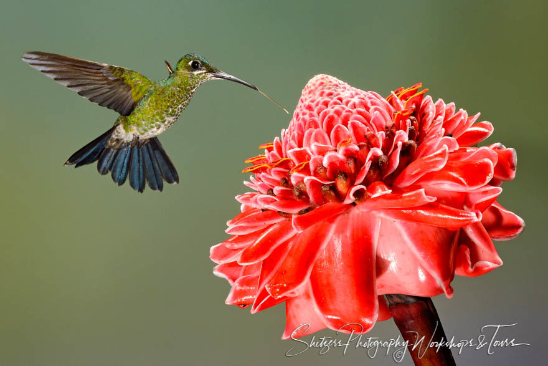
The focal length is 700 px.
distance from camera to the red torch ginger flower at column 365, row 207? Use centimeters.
around 35.9 centimeters
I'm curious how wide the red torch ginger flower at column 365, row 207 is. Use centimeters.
around 16.5 centimeters
